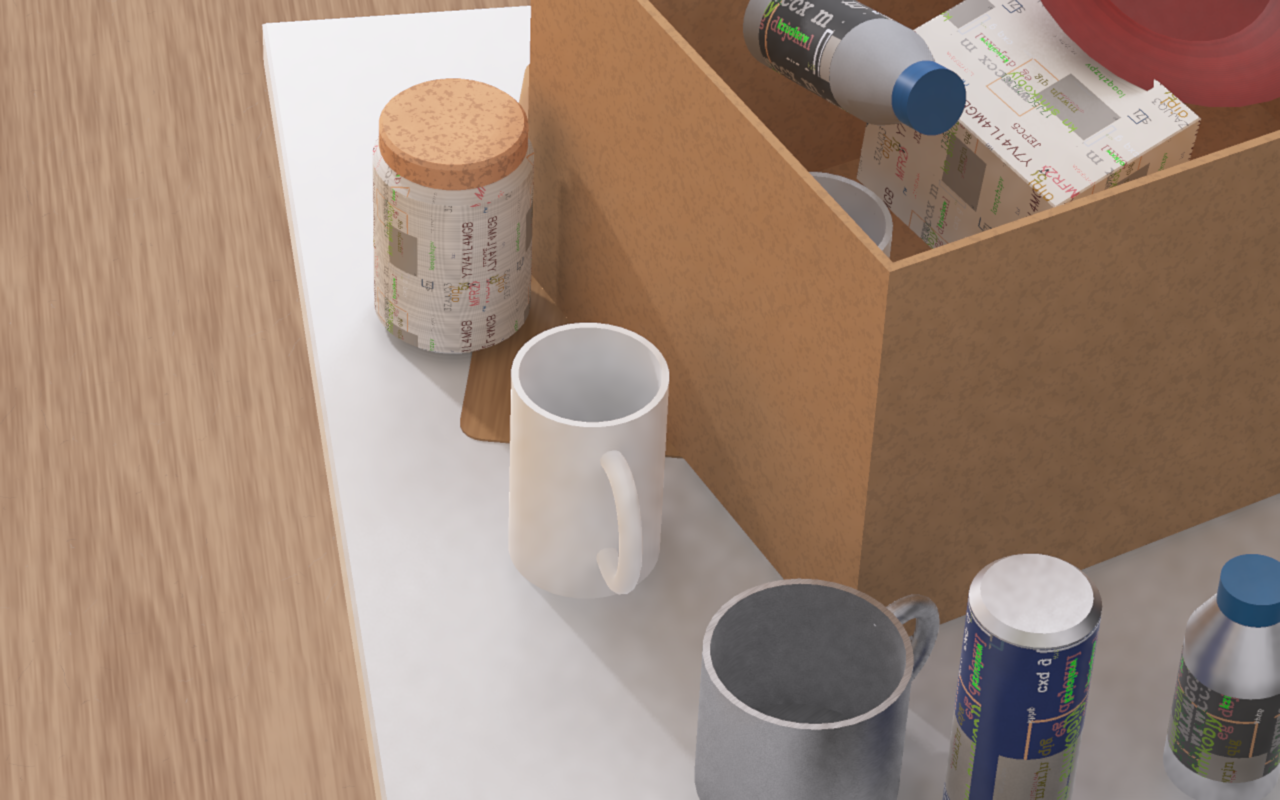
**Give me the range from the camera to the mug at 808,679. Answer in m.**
1.69 m

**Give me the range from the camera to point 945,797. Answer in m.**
1.64 m

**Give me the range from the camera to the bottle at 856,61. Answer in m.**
1.72 m

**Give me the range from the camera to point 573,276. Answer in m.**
1.87 m

